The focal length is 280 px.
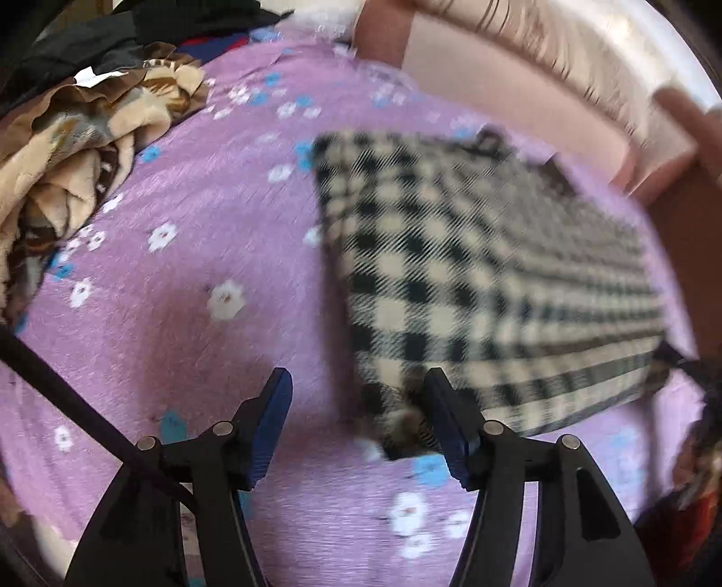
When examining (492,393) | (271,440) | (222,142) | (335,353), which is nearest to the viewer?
(271,440)

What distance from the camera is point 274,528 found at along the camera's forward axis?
0.104 metres

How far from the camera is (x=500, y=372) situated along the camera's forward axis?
14.0 cm

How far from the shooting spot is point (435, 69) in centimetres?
38.0

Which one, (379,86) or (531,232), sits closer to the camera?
(531,232)

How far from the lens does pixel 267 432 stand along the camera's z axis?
8.1 centimetres

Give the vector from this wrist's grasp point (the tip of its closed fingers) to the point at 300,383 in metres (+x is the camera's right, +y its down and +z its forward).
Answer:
(-0.032, 0.010, 0.015)

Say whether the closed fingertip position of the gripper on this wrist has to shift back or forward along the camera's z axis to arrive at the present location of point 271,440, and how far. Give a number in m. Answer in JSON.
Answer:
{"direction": "back", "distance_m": 0.047}

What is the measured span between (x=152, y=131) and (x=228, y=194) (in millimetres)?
140

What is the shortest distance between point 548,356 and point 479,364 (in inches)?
2.57

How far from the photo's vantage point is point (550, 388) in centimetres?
13.7

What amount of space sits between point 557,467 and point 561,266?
7.47 inches

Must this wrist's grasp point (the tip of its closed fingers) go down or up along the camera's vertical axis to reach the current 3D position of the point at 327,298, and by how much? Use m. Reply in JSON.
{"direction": "up", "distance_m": 0.037}

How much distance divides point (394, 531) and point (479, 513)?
0.350 feet

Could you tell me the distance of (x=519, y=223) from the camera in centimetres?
19.5

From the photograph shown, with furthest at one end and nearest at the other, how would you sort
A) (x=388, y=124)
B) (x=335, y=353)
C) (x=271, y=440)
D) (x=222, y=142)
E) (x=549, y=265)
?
(x=388, y=124) > (x=222, y=142) > (x=549, y=265) > (x=335, y=353) > (x=271, y=440)

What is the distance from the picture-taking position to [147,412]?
0.375 ft

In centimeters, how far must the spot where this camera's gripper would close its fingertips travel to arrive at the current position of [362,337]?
1.8

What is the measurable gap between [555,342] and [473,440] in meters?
0.149

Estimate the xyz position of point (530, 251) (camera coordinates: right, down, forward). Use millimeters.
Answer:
(131, -38, 180)

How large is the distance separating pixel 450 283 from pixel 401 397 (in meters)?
0.068

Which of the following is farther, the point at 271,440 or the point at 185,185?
the point at 185,185

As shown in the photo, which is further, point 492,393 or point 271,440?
point 492,393

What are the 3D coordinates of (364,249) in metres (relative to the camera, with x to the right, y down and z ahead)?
(0.003, -0.029, 0.151)

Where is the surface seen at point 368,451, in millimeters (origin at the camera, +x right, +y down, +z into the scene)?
(5, 81, 135)

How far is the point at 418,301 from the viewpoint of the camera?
0.142 m

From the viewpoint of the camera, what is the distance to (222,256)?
0.553 ft
